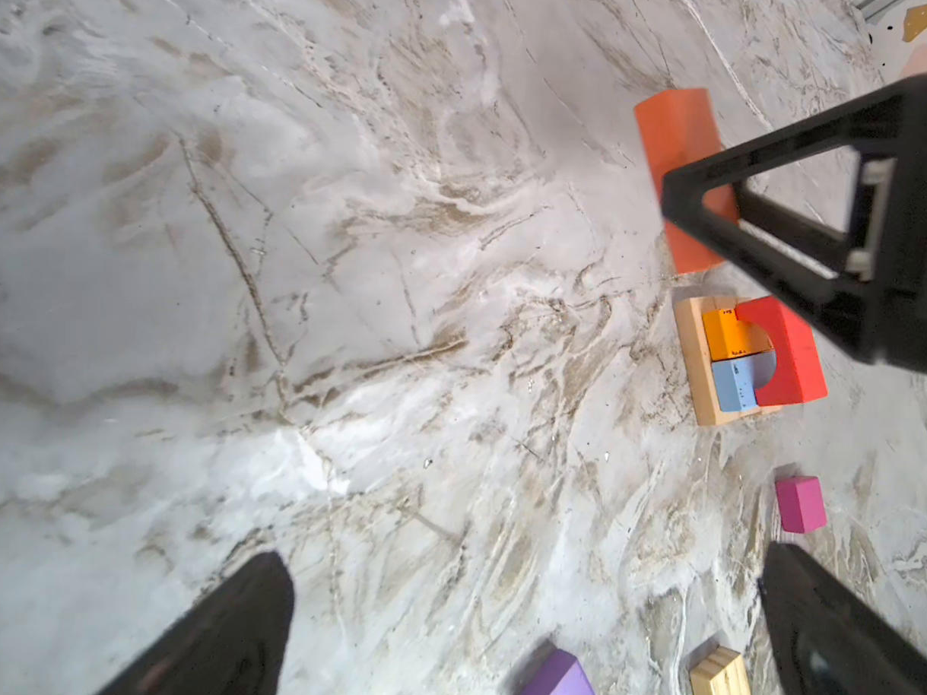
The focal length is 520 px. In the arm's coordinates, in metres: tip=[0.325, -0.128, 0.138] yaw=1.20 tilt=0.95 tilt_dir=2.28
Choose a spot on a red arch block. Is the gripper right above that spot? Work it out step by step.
Red arch block: at (788, 353)
Going straight down, the gripper lands at: (337, 531)
Error right in the image ≈ 0.228 m
Error up in the image ≈ 0.080 m
Image right, in the arm's axes = (cos(yaw), sin(yaw)) = (cos(1.20), sin(1.20)) = (0.362, 0.932)
Image up, in the arm's axes = (-sin(yaw), cos(yaw)) = (-0.932, 0.362)
Move = error right * image right + error up * image up = 0.228 * (0.362, 0.932) + 0.080 * (-0.932, 0.362) = (0.008, 0.241) m
New position = tip + move = (0.325, -0.128) + (0.008, 0.241) = (0.333, 0.113) m
Distance to move = sqrt(0.008^2 + 0.241^2) = 0.241 m
Lined up (within 0.02 m)? 0.241 >= 0.02, so no
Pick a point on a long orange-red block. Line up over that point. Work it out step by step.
Long orange-red block: at (676, 142)
Going straight down, the gripper lands at: (337, 531)
Error right in the image ≈ 0.073 m
Error up in the image ≈ 0.122 m
Image right, in the arm's axes = (cos(yaw), sin(yaw)) = (cos(1.20), sin(1.20)) = (0.362, 0.932)
Image up, in the arm's axes = (-sin(yaw), cos(yaw)) = (-0.932, 0.362)
Move = error right * image right + error up * image up = 0.073 * (0.362, 0.932) + 0.122 * (-0.932, 0.362) = (-0.087, 0.112) m
New position = tip + move = (0.325, -0.128) + (-0.087, 0.112) = (0.238, -0.016) m
Distance to move = sqrt((-0.087)^2 + 0.112^2) = 0.142 m
Already lined up (within 0.02 m)? 0.142 >= 0.02, so no
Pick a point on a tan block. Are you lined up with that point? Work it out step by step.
Tan block: at (722, 683)
Going straight down, the gripper lands at: (337, 531)
Error right in the image ≈ 0.203 m
Error up in the image ≈ -0.079 m
Image right, in the arm's axes = (cos(yaw), sin(yaw)) = (cos(1.20), sin(1.20)) = (0.362, 0.932)
Image up, in the arm's axes = (-sin(yaw), cos(yaw)) = (-0.932, 0.362)
Move = error right * image right + error up * image up = 0.203 * (0.362, 0.932) + (-0.079) * (-0.932, 0.362) = (0.147, 0.161) m
New position = tip + move = (0.325, -0.128) + (0.147, 0.161) = (0.472, 0.033) m
Distance to move = sqrt(0.147^2 + 0.161^2) = 0.218 m
Lined up (within 0.02 m)? 0.218 >= 0.02, so no
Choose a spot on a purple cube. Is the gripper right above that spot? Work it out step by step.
Purple cube: at (560, 687)
Going straight down, the gripper lands at: (337, 531)
Error right in the image ≈ 0.096 m
Error up in the image ≈ -0.061 m
Image right, in the arm's axes = (cos(yaw), sin(yaw)) = (cos(1.20), sin(1.20)) = (0.362, 0.932)
Image up, in the arm's axes = (-sin(yaw), cos(yaw)) = (-0.932, 0.362)
Move = error right * image right + error up * image up = 0.096 * (0.362, 0.932) + (-0.061) * (-0.932, 0.362) = (0.092, 0.067) m
New position = tip + move = (0.325, -0.128) + (0.092, 0.067) = (0.417, -0.061) m
Distance to move = sqrt(0.092^2 + 0.067^2) = 0.114 m
Lined up (within 0.02 m)? 0.114 >= 0.02, so no
